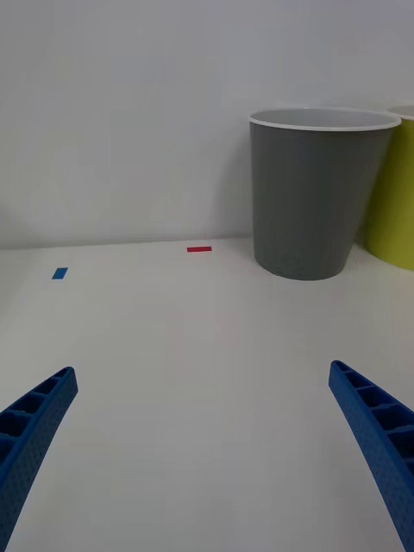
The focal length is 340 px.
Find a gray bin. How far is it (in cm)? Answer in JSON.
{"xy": [315, 199], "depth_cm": 46.0}
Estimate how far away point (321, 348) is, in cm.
40.9
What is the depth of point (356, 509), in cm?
25.0
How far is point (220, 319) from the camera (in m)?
0.460
